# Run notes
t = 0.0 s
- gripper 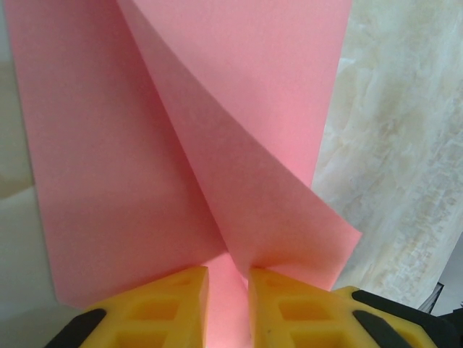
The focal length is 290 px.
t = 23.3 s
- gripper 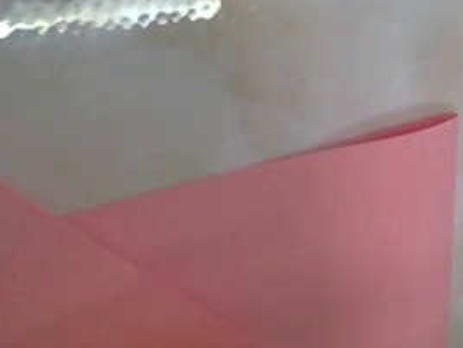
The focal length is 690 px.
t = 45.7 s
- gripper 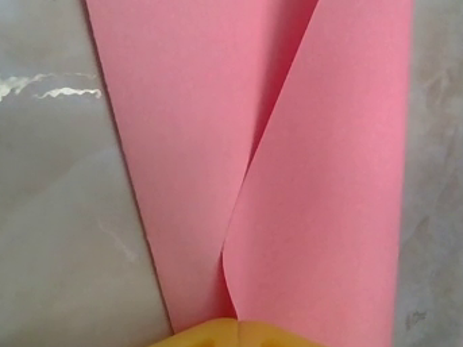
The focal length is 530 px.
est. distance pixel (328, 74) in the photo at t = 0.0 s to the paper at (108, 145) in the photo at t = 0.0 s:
8.0 cm.
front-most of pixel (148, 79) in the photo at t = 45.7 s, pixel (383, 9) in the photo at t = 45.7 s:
Pixel (148, 79) in the photo at t = 45.7 s.
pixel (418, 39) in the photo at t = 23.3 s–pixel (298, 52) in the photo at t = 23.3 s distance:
2.0 cm.
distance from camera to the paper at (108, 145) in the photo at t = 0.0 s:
6.4 cm.
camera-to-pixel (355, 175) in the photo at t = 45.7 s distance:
10.9 cm.
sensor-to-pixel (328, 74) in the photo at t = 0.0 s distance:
10.3 cm.
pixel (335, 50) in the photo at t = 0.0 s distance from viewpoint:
10.1 cm.
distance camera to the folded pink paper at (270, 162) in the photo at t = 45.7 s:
9.5 cm.
